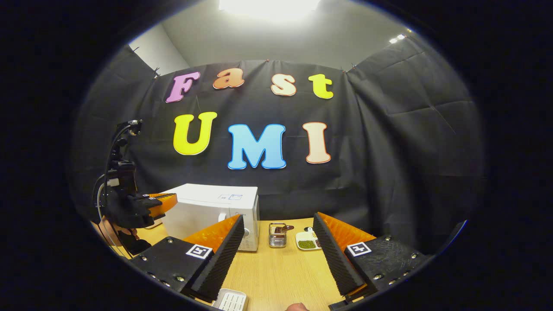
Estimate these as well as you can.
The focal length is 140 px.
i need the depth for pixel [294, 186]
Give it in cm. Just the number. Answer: 80.7
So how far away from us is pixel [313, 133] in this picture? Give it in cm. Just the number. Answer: 85.1
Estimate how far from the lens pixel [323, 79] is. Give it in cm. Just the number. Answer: 90.3
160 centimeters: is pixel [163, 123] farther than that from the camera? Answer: no
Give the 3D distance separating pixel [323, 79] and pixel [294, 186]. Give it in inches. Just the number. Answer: 37.5
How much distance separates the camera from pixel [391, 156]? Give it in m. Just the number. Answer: 0.603
